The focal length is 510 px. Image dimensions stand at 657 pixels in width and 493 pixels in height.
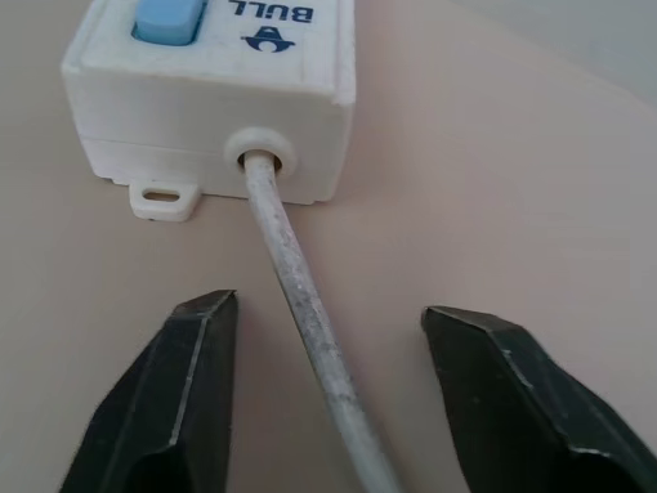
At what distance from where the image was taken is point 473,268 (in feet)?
0.432

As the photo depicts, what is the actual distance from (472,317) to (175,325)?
4.9 cm

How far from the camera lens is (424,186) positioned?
0.474 ft

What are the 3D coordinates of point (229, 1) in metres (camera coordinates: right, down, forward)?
(-0.023, -0.058, 0.121)

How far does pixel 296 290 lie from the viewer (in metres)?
0.102

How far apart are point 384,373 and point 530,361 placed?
0.038 m

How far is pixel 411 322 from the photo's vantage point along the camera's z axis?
117 mm

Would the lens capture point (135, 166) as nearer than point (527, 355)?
No

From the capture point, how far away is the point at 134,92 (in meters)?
0.104

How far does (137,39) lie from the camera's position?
0.107 meters

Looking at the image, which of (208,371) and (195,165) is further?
(195,165)

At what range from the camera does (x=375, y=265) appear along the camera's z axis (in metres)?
0.126

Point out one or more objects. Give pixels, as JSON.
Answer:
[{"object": "cord", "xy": [313, 332]}]

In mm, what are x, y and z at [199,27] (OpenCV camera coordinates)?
(-29, -49, 112)

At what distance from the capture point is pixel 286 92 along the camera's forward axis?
0.107 m

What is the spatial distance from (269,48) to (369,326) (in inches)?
2.58
